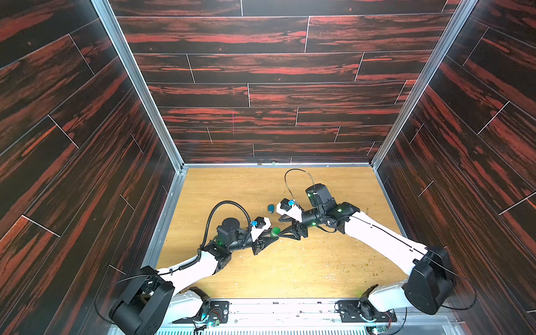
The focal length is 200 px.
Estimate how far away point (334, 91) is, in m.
0.90
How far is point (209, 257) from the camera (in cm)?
60.4
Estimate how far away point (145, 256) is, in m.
0.93
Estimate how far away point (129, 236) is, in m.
0.83
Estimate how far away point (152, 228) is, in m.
1.00
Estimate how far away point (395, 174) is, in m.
1.07
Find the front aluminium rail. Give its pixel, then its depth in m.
(247, 316), 0.749 m
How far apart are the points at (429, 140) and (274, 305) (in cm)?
90.4
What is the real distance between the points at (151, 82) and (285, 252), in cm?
93.2
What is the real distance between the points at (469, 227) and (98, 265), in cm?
122.8
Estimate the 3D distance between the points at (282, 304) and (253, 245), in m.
0.27
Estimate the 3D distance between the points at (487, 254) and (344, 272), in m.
0.44
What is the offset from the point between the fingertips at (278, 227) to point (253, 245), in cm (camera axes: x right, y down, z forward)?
-8.9, 5.5, -3.5
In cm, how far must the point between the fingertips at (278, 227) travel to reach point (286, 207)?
14.0
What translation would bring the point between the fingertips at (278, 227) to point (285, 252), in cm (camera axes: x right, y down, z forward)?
4.1, 13.7, 14.4
